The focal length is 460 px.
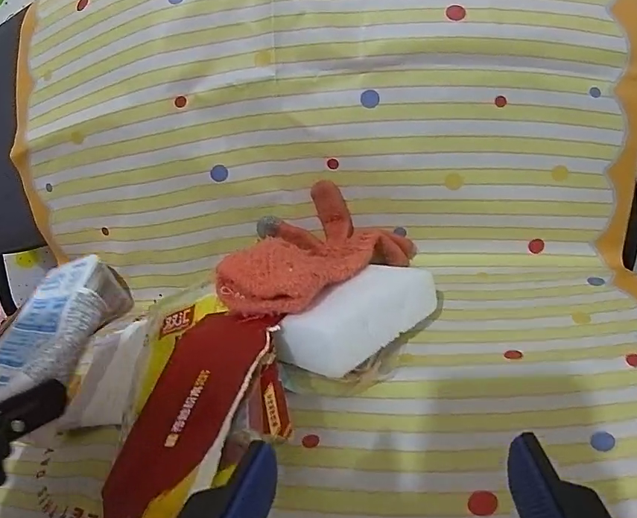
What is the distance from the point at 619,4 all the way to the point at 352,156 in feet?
0.851

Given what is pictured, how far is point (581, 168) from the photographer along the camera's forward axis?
33.0cm

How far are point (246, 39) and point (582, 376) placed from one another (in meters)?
0.344

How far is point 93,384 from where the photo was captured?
1.041 ft

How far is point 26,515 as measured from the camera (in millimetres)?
215

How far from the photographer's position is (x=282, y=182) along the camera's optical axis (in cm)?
37.9

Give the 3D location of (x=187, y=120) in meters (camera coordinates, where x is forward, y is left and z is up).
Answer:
(0.361, 0.111, 0.117)

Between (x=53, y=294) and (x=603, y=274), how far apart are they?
0.405m

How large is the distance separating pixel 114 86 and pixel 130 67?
0.022 meters

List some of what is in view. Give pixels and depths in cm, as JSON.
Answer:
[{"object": "cloth", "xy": [429, 80], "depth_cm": 33.0}, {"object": "glove", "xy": [302, 266], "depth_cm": 29.3}, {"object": "sponge", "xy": [362, 318], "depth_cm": 27.5}, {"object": "wrapper", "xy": [183, 422], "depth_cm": 22.4}]

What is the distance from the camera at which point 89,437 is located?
10.34 inches

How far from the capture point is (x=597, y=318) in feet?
0.932

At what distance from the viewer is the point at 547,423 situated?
21.8 cm

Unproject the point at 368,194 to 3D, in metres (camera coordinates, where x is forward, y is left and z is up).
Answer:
(0.374, -0.040, 0.054)

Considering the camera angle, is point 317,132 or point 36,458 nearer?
point 36,458

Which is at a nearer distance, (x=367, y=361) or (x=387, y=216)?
(x=367, y=361)

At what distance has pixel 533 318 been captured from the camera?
30.2cm
